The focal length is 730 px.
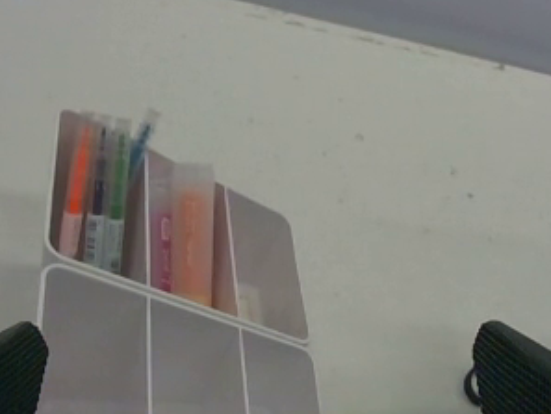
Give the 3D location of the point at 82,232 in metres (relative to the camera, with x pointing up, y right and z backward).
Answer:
(-0.014, -0.103, -0.387)

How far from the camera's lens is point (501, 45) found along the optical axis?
0.813 metres

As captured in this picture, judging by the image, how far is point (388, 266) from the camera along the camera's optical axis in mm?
547

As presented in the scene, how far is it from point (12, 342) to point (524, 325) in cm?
48.3

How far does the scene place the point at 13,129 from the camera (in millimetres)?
524

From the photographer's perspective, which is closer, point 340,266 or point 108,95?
point 340,266

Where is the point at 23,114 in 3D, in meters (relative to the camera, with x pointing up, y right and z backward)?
(0.067, -0.184, -0.535)

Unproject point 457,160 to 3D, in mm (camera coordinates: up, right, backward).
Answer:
(41, 165, -656)

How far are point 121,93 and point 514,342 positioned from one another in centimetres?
49.5

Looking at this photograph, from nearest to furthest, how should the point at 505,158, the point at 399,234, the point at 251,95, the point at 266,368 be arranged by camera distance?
the point at 266,368, the point at 399,234, the point at 251,95, the point at 505,158

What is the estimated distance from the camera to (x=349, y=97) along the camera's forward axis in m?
0.665

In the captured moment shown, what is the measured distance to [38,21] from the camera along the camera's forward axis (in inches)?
23.84

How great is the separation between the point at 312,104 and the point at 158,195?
0.281m

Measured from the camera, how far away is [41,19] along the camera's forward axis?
609mm

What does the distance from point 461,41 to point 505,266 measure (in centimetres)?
31.9

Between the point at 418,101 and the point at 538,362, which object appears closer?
the point at 538,362

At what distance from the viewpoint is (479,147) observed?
0.678 m

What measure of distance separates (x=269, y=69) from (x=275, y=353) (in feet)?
1.104

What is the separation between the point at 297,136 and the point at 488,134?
204 mm

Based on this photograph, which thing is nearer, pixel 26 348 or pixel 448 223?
pixel 26 348

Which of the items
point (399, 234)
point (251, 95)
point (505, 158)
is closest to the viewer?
point (399, 234)

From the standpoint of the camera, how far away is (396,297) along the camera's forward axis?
1.737 ft

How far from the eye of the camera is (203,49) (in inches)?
25.43
